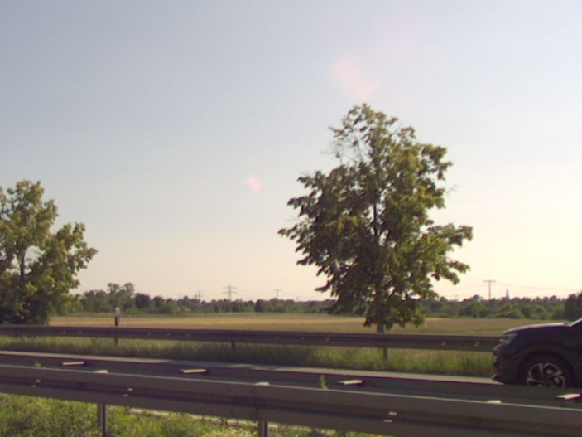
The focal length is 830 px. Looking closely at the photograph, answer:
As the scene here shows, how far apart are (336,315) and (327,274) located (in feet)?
3.85

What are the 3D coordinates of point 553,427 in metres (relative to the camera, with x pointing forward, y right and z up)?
(5.79, 1.71, -1.35)

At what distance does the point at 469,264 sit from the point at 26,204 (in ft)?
60.4

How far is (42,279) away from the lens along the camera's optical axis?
2979 centimetres

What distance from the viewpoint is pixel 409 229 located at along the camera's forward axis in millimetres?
23297

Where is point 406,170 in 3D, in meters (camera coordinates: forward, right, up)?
(21.73, 2.79, 1.13)

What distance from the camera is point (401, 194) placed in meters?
22.0

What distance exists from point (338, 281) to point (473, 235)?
396cm

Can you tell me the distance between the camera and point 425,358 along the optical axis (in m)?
18.0

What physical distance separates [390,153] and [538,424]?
17697mm

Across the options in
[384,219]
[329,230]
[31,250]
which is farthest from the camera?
[31,250]

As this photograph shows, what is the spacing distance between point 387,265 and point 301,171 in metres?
3.35

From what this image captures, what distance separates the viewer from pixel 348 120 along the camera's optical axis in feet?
78.0

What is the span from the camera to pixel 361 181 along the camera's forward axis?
2287 centimetres

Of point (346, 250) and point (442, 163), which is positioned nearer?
point (346, 250)

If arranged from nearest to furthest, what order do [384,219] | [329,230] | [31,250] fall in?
[329,230]
[384,219]
[31,250]

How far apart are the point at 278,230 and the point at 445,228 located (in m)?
4.54

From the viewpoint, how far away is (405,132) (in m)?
24.1

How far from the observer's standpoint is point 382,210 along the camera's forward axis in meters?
25.1

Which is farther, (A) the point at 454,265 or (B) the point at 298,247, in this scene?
(B) the point at 298,247

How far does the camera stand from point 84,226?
3192cm

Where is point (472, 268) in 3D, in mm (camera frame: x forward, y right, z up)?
(21870, 4455, -1244)
